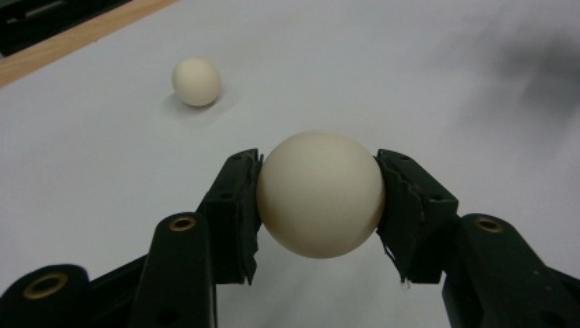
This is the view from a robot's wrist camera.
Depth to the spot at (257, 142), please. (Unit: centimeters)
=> 23.4
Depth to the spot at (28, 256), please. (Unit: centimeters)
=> 18.1
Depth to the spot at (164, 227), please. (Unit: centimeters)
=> 7.0
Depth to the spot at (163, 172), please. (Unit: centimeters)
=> 21.7
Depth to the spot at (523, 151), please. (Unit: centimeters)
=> 22.2
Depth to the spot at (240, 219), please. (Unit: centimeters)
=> 7.4
